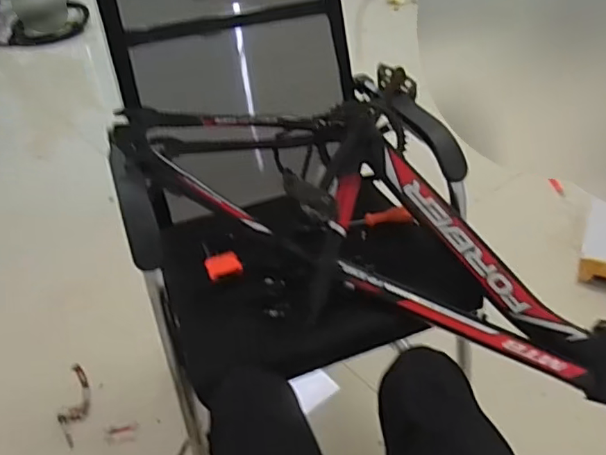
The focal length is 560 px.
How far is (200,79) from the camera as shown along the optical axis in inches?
49.91

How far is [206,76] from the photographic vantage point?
1.276 meters

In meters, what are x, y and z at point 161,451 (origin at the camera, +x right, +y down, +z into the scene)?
(-0.300, 0.474, 1.194)

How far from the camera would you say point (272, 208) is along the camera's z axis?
3.375 feet

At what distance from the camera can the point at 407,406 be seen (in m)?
0.630

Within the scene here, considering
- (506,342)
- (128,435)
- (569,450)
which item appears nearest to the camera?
(506,342)

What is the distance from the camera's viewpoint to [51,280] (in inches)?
67.42

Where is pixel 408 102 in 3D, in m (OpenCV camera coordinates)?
(0.187, -0.222, 0.983)

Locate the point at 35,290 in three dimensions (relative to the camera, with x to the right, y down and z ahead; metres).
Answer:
(-0.797, 0.185, 1.682)

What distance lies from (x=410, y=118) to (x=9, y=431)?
43.23 inches

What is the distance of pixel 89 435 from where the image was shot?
1242mm

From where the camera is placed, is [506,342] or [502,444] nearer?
[502,444]

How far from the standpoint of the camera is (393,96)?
3.273 ft

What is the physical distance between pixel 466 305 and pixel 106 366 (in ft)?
3.018

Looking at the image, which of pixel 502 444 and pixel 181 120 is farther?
pixel 181 120

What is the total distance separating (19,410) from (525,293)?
113.8 cm

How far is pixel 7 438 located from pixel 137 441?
0.962 feet

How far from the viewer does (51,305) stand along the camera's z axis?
161.8 centimetres

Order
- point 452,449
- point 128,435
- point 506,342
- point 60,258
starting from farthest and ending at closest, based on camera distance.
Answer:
point 60,258
point 128,435
point 506,342
point 452,449

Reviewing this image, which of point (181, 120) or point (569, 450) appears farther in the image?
point (569, 450)

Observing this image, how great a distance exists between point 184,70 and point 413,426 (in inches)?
36.35

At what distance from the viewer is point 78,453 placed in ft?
3.968

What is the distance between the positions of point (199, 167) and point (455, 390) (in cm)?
57.8
